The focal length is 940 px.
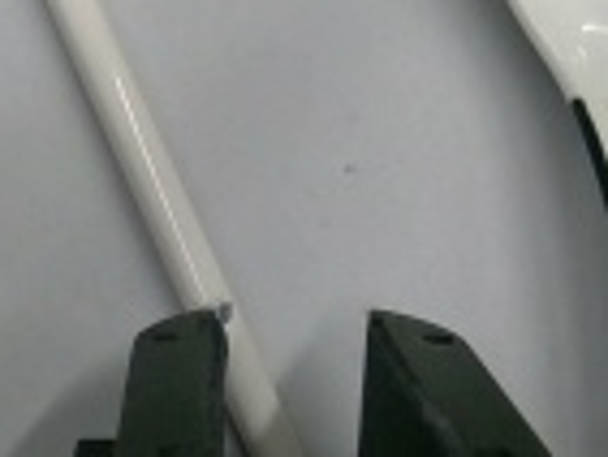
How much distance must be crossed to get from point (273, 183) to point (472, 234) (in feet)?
0.092

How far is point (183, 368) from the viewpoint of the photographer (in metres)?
0.085

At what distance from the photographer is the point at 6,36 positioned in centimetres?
13.6

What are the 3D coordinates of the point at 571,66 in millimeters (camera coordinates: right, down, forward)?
(36, -21, 134)

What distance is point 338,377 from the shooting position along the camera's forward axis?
11.9cm

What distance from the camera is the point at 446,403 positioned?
8.0cm

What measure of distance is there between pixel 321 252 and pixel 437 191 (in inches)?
0.77

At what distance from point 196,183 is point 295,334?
1.00 inches

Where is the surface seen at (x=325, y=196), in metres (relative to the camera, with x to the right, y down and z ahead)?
(0.003, -0.004, 0.132)

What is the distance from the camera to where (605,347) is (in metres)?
0.127

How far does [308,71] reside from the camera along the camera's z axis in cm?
14.1

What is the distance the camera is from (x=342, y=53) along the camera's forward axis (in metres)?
0.144

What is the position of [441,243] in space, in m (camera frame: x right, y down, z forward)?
(0.018, 0.002, 0.131)

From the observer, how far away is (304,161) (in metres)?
0.134

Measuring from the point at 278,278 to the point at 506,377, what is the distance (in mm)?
32

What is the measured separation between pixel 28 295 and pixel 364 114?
0.179 feet

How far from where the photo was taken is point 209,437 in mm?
74
